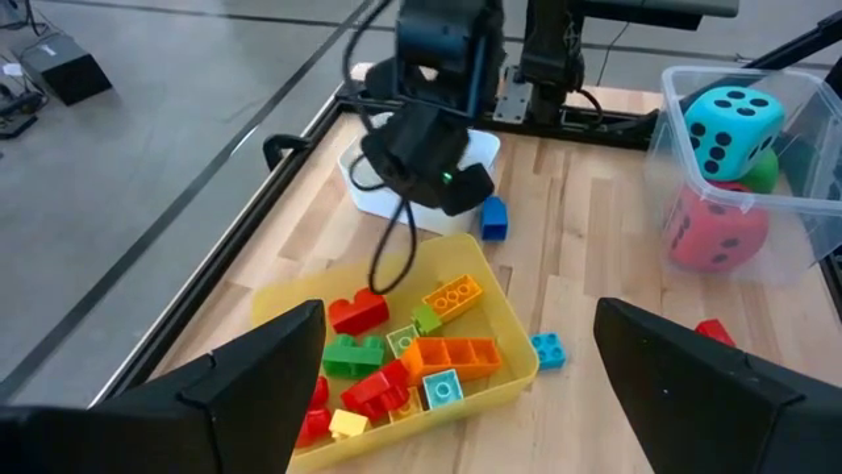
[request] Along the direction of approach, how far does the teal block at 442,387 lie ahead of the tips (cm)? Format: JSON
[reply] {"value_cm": 23.2}
